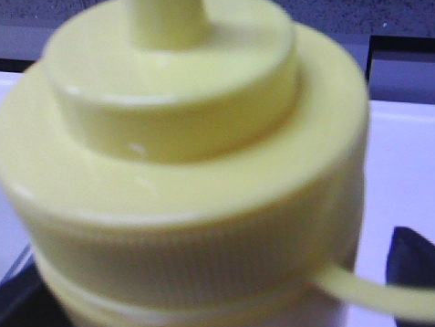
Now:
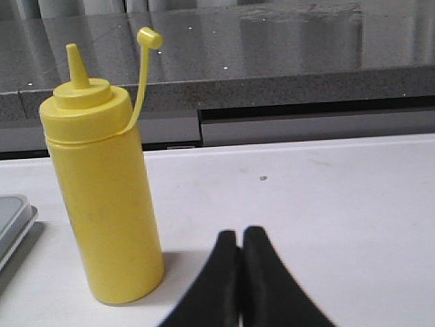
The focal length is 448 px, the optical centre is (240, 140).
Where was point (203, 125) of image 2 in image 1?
[374, 61]
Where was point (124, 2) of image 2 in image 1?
out of view
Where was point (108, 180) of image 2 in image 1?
out of view
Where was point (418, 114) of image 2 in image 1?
out of view
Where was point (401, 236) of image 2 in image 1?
out of view
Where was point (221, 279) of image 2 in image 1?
on the gripper
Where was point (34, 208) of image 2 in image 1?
hidden
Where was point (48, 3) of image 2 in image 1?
out of view
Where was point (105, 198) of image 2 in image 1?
out of view
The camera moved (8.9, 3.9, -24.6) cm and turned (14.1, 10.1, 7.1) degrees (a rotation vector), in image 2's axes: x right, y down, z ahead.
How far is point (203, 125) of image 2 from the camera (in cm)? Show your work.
Same point in image 1: (374, 61)
Lens distortion: small
Without the rotation = (374, 61) rotated by (-14.1, -10.1, -7.1) degrees = (286, 163)
Disparity in x = 286 - 203 = 83 px
Pixels from centre = 286 - 240 = 46 px
Depth = (focal length × move right - pixels from centre × move ahead) / disparity = (448 × 8.9 - 46 × (-24.6)) / 83 = (3987.2 - (-1131.6)) / 83 = 5118.8 / 83 = 61.7 cm
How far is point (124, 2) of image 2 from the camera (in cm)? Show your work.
Same point in image 1: out of view, so can't triangulate
Estimated depth ≈ 114.4 cm
